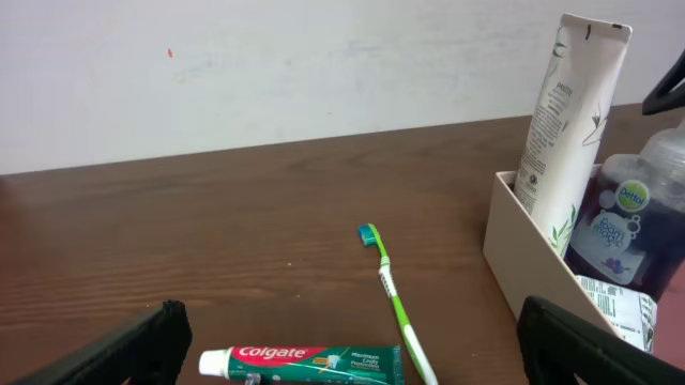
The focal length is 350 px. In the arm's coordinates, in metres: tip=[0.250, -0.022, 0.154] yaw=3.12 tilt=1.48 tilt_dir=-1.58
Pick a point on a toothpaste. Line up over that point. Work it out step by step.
Toothpaste: at (340, 365)
Spot straight below the gripper: below the picture
Offset right in the picture ≈ -0.013 m
Offset up in the picture ≈ 0.080 m
Picture right, in the arm's axes = (cos(yaw), sin(yaw)) = (cos(3.12), sin(3.12)) = (-1.000, 0.022)
Picture up, in the arm's axes = (-sin(yaw), cos(yaw)) = (-0.022, -1.000)
Move = offset right × picture right + offset up × picture up = -0.013 × (-1.000, 0.022) + 0.080 × (-0.022, -1.000) = (0.011, -0.080) m
New position = tip + move = (0.250, -0.022) + (0.011, -0.080) = (0.261, -0.102) m
Distance to move = √(0.011² + (-0.080)²) = 0.081 m
Lined up before the move (within 0.02 m)? 0.081 ≥ 0.02, so no
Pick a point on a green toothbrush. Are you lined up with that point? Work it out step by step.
Green toothbrush: at (367, 230)
Spot straight below the gripper: below the picture
Offset right in the picture ≈ 0.013 m
Offset up in the picture ≈ 0.240 m
Picture right, in the arm's axes = (cos(yaw), sin(yaw)) = (cos(3.12), sin(3.12)) = (-1.000, 0.022)
Picture up, in the arm's axes = (-sin(yaw), cos(yaw)) = (-0.022, -1.000)
Move = offset right × picture right + offset up × picture up = 0.013 × (-1.000, 0.022) + 0.240 × (-0.022, -1.000) = (-0.018, -0.240) m
New position = tip + move = (0.250, -0.022) + (-0.018, -0.240) = (0.232, -0.262) m
Distance to move = √((-0.018)² + (-0.240)²) = 0.241 m
Lined up (within 0.02 m)? 0.241 ≥ 0.02, so no
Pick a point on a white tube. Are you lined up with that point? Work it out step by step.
White tube: at (591, 44)
Spot straight below the gripper: below the picture
Offset right in the picture ≈ 0.150 m
Offset up in the picture ≈ 0.160 m
Picture right, in the arm's axes = (cos(yaw), sin(yaw)) = (cos(3.12), sin(3.12)) = (-1.000, 0.022)
Picture up, in the arm's axes = (-sin(yaw), cos(yaw)) = (-0.022, -1.000)
Move = offset right × picture right + offset up × picture up = 0.150 × (-1.000, 0.022) + 0.160 × (-0.022, -1.000) = (-0.154, -0.157) m
New position = tip + move = (0.250, -0.022) + (-0.154, -0.157) = (0.096, -0.179) m
Distance to move = √((-0.154)² + (-0.157)²) = 0.220 m
Lined up (within 0.02 m)? 0.220 ≥ 0.02, so no
